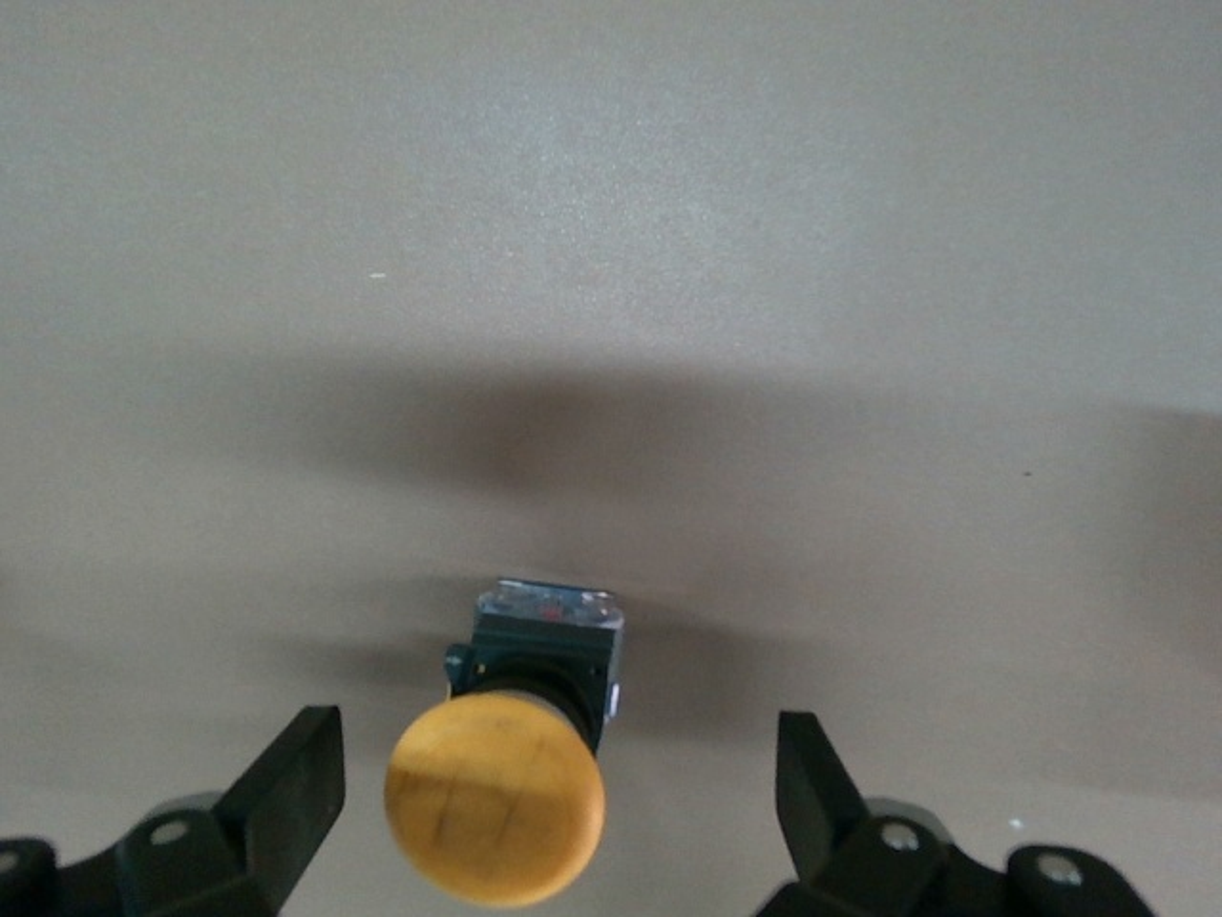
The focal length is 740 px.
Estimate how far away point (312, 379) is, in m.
0.187
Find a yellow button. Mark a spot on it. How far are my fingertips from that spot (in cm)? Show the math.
Where the fingertips would meet: pixel (567, 730), depth ≈ 16.4 cm
Yellow button: pixel (493, 784), depth ≈ 12.2 cm
Ahead = object depth - fingertip depth = 12.2 - 16.4 = -4.2 cm
Right of the fingertips ≈ -0.9 cm
Down from the fingertips ≈ -0.6 cm
Straight-line distance = sqrt(ahead^2 + right^2 + down^2) = sqrt((-4.2)^2 + (-0.9)^2 + (-0.6)^2) = 4.3 cm
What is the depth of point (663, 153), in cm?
18.0
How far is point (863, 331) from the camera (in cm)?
18.9
